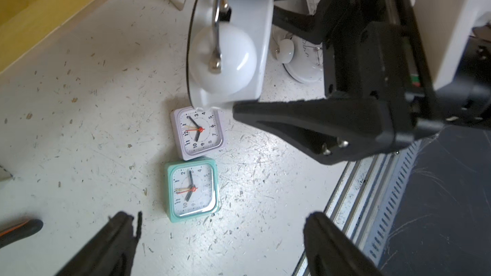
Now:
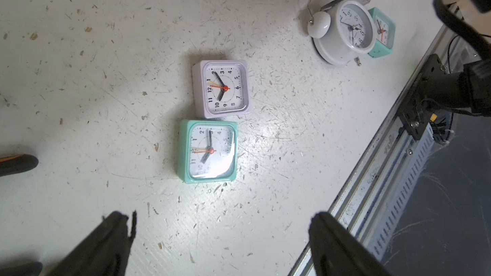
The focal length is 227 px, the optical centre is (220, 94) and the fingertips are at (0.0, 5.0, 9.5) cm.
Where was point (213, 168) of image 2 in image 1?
[197, 204]
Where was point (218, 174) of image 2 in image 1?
[202, 208]
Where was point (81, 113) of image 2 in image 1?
[76, 173]
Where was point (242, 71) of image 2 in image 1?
[215, 110]
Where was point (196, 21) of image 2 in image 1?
[169, 71]
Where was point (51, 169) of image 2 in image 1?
[55, 228]
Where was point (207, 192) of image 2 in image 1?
[197, 225]
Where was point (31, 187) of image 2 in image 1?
[40, 246]
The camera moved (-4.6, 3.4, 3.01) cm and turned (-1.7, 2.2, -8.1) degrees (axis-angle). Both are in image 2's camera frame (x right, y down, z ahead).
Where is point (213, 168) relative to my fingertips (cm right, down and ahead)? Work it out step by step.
Same point in image 1: (197, 204)
Lens distortion: small
Without the rotation = (197, 204) rotated by (1.7, -2.2, 8.1) degrees = (174, 192)
Disparity in x = 174 - 213 = -39 px
Pixels from centre = 174 - 220 = -46 px
Depth = (focal length * move right - pixels from centre * move ahead) / disparity = (227 * (-4.6) - (-46) * 3.01) / (-39) = (-1044.2 - (-138.46)) / (-39) = -905.74 / (-39) = 23.2 cm
Right of the camera: about -0.7 cm
Down from the camera: about 7.0 cm
From the fingertips = (right, down, depth) - fingertips = (-0.7, 7.0, 23.2) - (0.0, 5.0, 9.5) = (-0.7, 2.0, 13.7) cm
Between the fingers? no
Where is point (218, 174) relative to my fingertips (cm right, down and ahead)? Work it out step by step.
Same point in image 1: (202, 208)
Lens distortion: small
Without the rotation = (202, 208) rotated by (1.7, -2.2, 8.1) degrees = (178, 196)
Disparity in x = 178 - 218 = -40 px
Pixels from centre = 178 - 220 = -42 px
Depth = (focal length * move right - pixels from centre * move ahead) / disparity = (227 * (-4.6) - (-42) * 3.01) / (-40) = (-1044.2 - (-126.42)) / (-40) = -917.78 / (-40) = 22.9 cm
Right of the camera: about -0.3 cm
Down from the camera: about 7.5 cm
From the fingertips = (right, down, depth) - fingertips = (-0.3, 7.5, 22.9) - (0.0, 5.0, 9.5) = (-0.3, 2.5, 13.4) cm
Between the fingers? no
